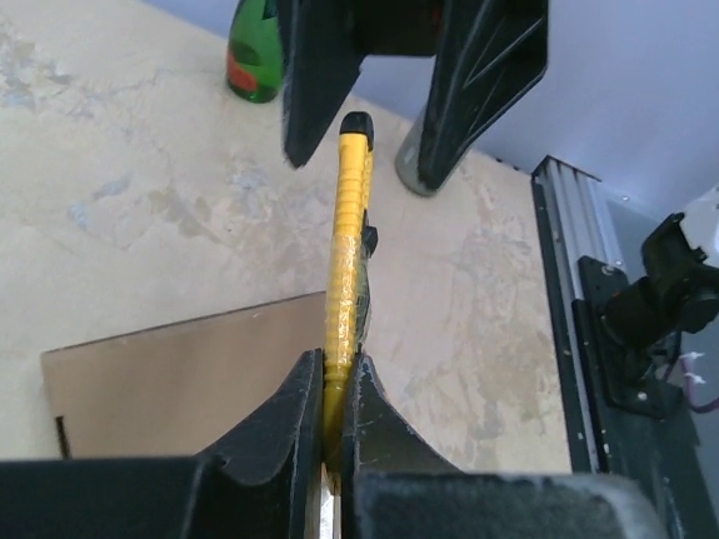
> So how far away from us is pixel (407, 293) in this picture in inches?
18.3
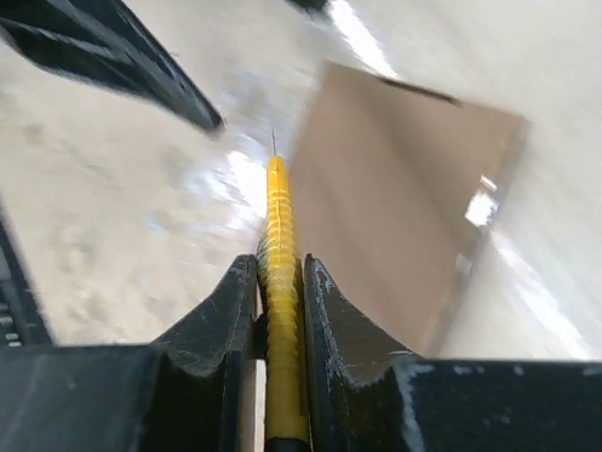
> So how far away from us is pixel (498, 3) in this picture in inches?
12.3
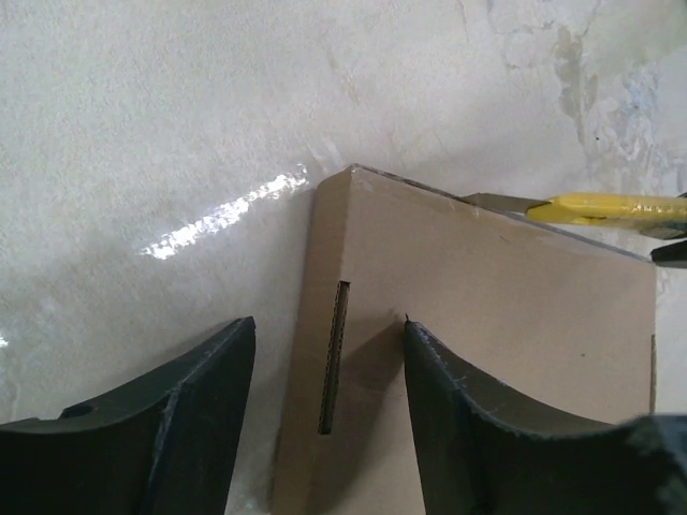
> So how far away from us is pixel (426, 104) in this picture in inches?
8.0
